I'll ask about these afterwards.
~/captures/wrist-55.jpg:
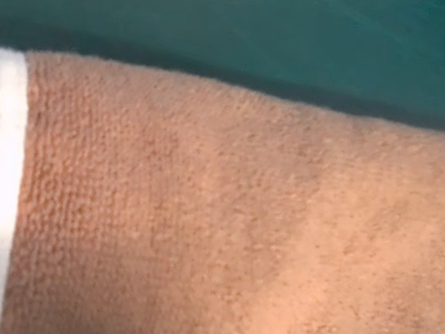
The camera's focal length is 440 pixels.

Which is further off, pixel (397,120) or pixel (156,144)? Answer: Pixel (397,120), by depth.
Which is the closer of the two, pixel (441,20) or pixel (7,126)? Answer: The nearer one is pixel (7,126).
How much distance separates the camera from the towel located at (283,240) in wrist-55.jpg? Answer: 4.4 inches or so.
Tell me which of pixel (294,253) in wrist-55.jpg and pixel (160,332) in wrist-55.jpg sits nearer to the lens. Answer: The nearer one is pixel (160,332) in wrist-55.jpg.
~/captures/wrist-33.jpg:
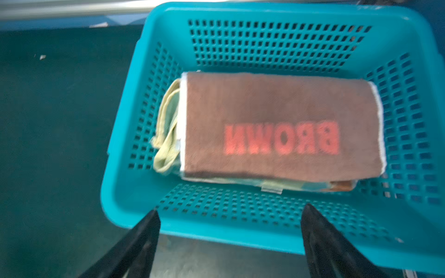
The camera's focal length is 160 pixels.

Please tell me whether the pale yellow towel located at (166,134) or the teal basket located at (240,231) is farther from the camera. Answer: I think the pale yellow towel.
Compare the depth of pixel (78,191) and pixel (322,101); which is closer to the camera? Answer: Pixel (322,101) is closer.
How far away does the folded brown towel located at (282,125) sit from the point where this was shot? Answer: Roughly 8.2 inches.
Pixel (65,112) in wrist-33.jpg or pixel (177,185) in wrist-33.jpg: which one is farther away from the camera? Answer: Pixel (65,112) in wrist-33.jpg, it's more distant.
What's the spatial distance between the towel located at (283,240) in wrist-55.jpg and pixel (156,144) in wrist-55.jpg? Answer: ~1.4 inches
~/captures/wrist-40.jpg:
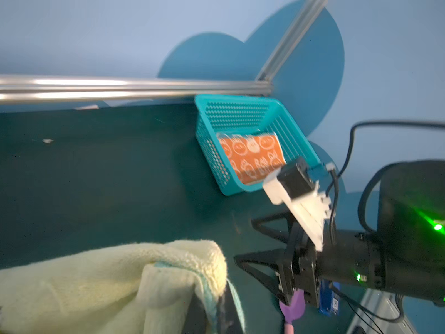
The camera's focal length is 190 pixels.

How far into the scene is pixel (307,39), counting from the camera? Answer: 23.4 inches or so.
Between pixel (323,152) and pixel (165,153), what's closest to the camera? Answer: Pixel (165,153) sits closer.
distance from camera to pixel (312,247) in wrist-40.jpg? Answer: 8.3 inches from the camera.
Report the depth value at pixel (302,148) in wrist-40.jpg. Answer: It's roughly 23.3 inches from the lens.
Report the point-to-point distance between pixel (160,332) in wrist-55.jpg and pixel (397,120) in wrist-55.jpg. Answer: It's about 4.4 inches.
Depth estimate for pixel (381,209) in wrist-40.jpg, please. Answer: About 7.2 inches from the camera.
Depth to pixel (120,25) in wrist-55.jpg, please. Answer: Around 4.4 inches.
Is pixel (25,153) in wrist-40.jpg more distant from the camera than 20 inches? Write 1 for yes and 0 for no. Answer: 0
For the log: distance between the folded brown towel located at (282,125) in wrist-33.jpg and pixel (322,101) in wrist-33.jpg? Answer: 2.4 inches or so.
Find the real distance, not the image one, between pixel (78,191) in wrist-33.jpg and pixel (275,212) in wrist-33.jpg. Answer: The distance is about 12.3 inches.
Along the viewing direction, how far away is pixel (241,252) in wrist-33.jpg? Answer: Looks like 9.0 inches.
